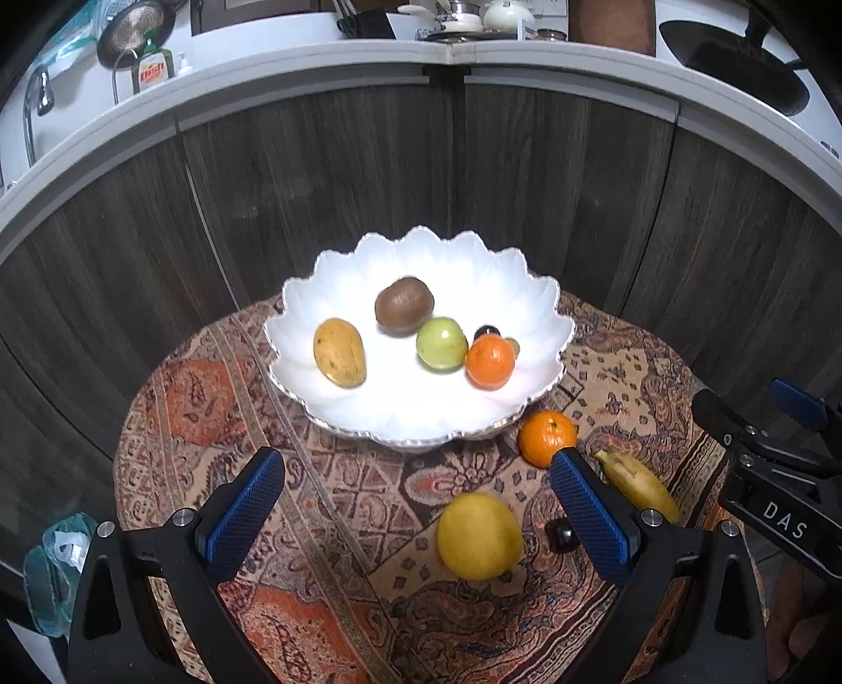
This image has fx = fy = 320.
Q: Taking the camera as the origin, where is the kiwi? Express it as x, y, z in centimetres along x forward, y left, z up.
A: (31.8, 1.3, 5.1)
Q: camera frame is x forward, y left, z up. where is the yellow lemon, in centimetres?
A: (16.9, -3.7, -10.6)
Q: so where's the banana relative to the camera? x, y, z please, in centimetres, axes x forward, y left, z up.
A: (19.8, -17.8, -10.4)
Q: Hey, could you tell me where the dark plum sits relative to the gripper camera? Give me x, y, z in centimetres, with the axes defined as x forward, y left, z up.
A: (18.7, -10.1, -12.5)
Q: In centimetres, what is the displacement from the camera's optical center to the mango? Use the axes x forward, y left, z up.
A: (28.9, 7.0, 0.5)
